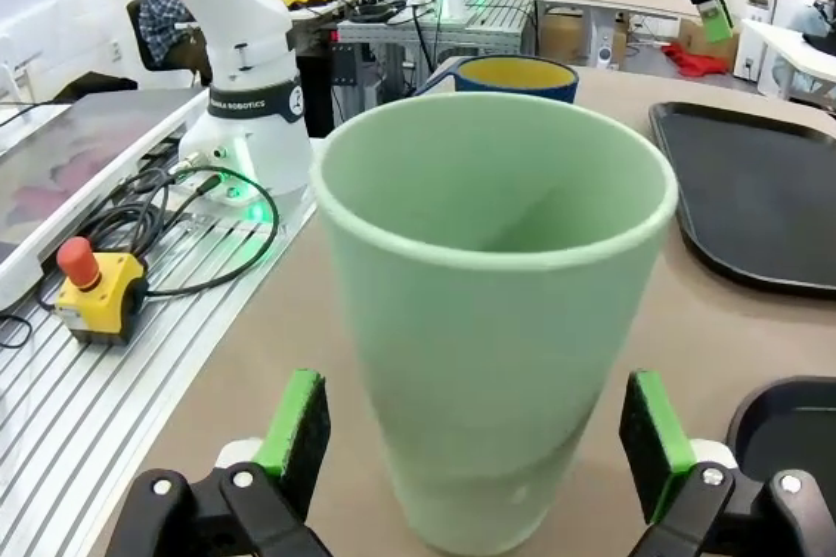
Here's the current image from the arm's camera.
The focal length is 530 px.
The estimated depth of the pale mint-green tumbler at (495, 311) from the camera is 9.8cm.
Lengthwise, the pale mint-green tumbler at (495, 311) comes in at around 12.0cm.
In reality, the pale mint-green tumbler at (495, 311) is 7.3cm wide.
